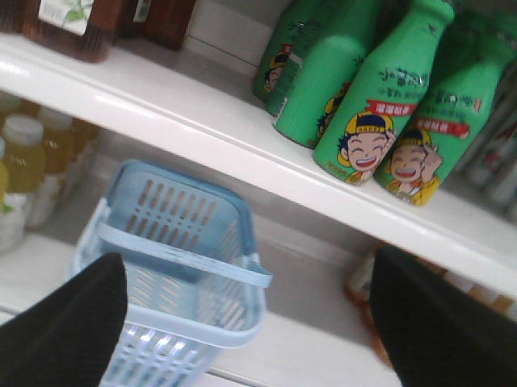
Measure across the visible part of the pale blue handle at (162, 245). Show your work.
Physical size: about 16.7 cm
Endpoints: (97, 227), (271, 277)
Size in the image = sqrt((271 - 97)^2 + (277 - 227)^2) = 181 px
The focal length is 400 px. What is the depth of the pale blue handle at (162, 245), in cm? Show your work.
Depth = focal length * physical size / size in the image = 400 * 16.7 / 181 = 36.9 cm
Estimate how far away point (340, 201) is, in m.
0.394
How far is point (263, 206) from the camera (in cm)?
81.1
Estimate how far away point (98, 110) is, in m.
0.340
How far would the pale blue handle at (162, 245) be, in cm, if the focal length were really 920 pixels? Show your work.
Depth = focal length * physical size / size in the image = 920 * 16.7 / 181 = 84.9 cm
